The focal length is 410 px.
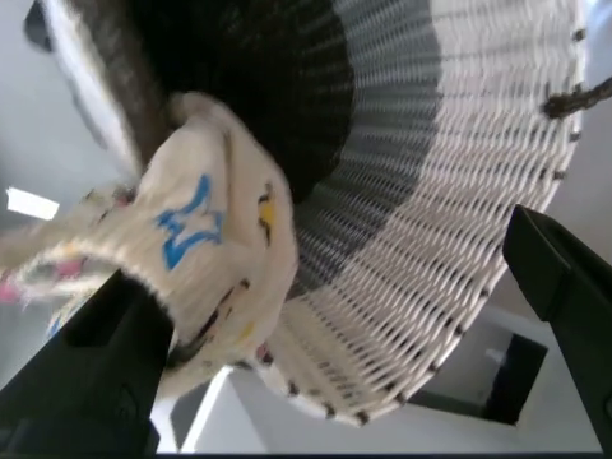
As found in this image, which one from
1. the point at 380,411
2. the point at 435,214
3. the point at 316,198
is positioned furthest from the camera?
the point at 316,198

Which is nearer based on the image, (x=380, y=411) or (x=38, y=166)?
(x=380, y=411)

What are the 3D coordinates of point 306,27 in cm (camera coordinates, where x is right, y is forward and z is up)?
(0.2, 52.5, 25.8)

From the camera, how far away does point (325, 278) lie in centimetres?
41.3

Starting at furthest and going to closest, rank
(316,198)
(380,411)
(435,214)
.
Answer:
1. (316,198)
2. (435,214)
3. (380,411)

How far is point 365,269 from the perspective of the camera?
1.291 feet

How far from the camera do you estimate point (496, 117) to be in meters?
0.35

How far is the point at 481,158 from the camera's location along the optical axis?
1.164ft

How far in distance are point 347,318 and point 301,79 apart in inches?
13.28

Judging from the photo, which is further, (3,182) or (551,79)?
(3,182)

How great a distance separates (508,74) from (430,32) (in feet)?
0.33

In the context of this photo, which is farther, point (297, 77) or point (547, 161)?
point (297, 77)

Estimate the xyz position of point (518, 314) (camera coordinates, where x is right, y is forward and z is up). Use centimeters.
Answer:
(44.9, 84.5, -17.9)

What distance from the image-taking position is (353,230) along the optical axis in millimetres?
442

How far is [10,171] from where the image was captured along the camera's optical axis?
21.09 inches

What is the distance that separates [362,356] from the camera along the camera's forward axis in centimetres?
32.2

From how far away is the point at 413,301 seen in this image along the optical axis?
334 mm

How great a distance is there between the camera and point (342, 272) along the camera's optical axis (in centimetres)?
41.0

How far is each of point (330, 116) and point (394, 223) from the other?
205 millimetres

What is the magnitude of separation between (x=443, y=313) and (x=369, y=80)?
0.30 meters

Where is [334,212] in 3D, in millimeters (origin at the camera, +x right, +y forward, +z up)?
(35, 484, 20)

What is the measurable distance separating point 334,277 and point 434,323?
122 mm

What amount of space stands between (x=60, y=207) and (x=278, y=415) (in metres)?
0.42
